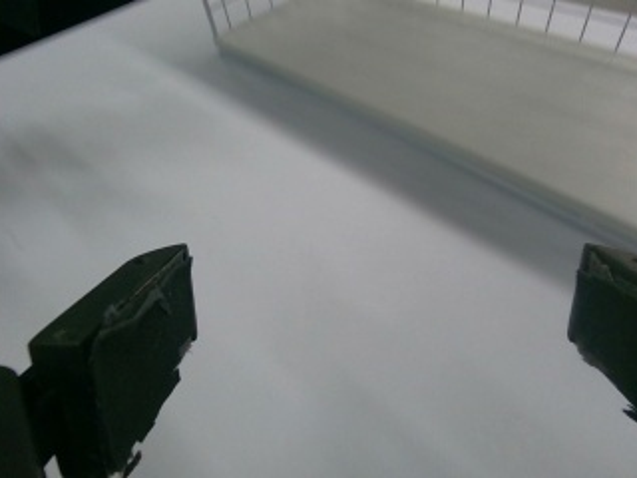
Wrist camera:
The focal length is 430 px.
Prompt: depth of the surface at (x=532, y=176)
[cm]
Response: 23

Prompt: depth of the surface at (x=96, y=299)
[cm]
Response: 7

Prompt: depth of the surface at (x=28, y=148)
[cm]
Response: 34

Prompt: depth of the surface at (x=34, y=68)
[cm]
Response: 43

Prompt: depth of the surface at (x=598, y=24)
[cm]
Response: 34

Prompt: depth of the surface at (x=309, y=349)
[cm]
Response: 20

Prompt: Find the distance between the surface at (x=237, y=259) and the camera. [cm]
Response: 24

